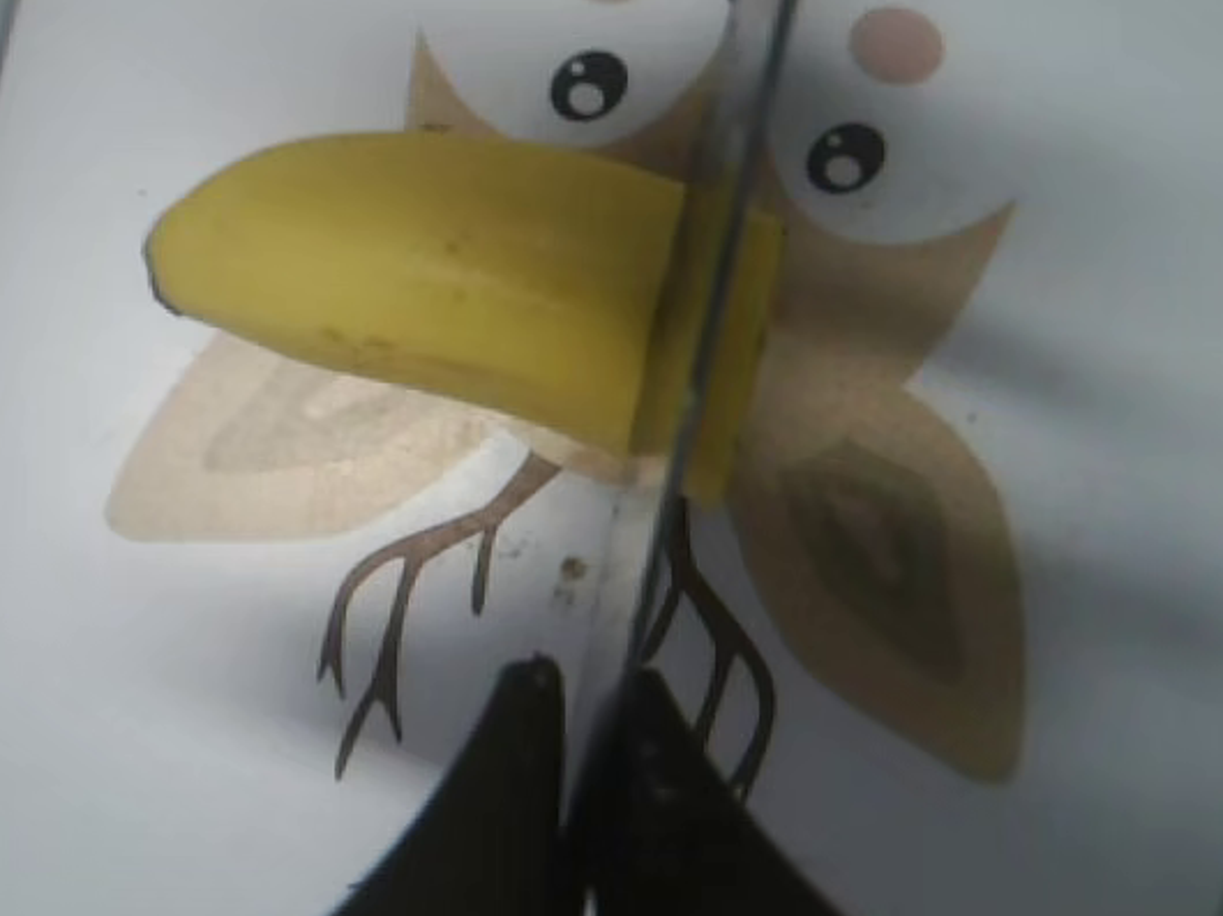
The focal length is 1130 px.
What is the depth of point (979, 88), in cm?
16.1
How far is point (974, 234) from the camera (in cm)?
16.2
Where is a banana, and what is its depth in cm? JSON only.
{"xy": [418, 287], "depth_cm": 13.6}
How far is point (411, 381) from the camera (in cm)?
14.4
